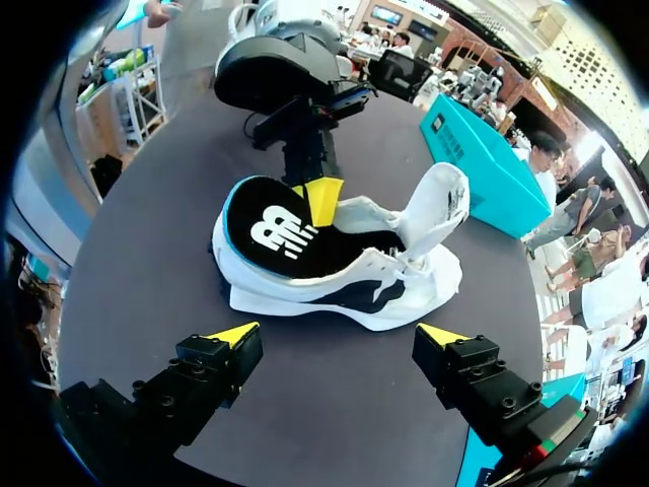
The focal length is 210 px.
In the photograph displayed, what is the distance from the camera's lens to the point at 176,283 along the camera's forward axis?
190mm

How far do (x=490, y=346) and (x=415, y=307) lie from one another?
0.157 meters

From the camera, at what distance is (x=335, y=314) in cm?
23.2

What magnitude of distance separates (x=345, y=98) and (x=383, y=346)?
25.3 cm

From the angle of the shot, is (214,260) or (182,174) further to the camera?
(182,174)

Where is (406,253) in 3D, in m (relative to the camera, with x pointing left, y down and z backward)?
(-0.052, 0.003, -0.157)

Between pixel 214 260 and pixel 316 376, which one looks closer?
pixel 316 376

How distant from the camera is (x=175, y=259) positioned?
201mm

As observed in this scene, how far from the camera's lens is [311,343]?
209 millimetres

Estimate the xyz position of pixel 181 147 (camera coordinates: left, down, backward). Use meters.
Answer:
(0.286, -0.185, -0.277)

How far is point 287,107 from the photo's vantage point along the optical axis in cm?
14.8

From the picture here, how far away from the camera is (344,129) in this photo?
1.372 feet

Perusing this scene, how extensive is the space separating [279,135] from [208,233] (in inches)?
5.82

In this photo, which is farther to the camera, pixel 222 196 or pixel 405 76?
pixel 405 76

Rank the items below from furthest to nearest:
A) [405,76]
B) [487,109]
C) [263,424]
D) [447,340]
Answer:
1. [487,109]
2. [405,76]
3. [263,424]
4. [447,340]

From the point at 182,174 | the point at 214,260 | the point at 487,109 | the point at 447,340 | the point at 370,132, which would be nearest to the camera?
the point at 447,340

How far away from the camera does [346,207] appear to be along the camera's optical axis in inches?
7.15

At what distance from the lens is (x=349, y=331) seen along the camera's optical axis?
227 millimetres

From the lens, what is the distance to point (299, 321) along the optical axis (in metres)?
0.217

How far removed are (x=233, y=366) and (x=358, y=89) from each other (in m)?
0.186

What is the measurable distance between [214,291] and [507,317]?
1.618ft

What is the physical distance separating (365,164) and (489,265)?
1.049 feet

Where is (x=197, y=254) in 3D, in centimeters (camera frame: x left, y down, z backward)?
(16.7, 0.5, -21.4)
